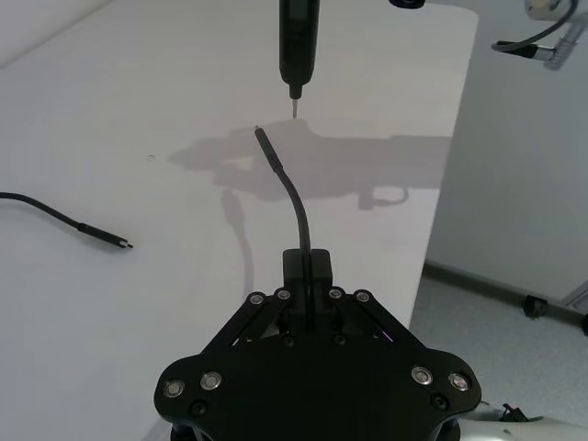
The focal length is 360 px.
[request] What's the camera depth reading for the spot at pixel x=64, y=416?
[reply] 182 mm
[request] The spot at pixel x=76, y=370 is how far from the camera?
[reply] 198 mm
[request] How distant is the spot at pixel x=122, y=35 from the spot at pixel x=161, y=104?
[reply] 199 mm
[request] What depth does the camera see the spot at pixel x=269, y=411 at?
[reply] 94 mm
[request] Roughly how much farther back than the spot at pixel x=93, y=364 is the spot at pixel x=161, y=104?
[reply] 178 mm
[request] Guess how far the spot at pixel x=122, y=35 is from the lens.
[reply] 492 mm
